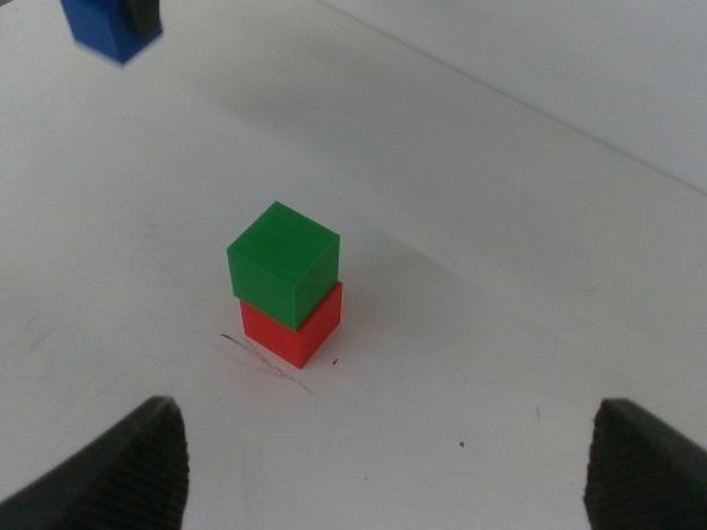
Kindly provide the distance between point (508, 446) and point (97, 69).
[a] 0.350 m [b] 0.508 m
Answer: b
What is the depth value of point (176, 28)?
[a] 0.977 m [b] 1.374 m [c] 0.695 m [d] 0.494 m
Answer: c
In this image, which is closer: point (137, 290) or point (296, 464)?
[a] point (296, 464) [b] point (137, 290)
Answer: a
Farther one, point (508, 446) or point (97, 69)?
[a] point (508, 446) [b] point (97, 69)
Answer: b
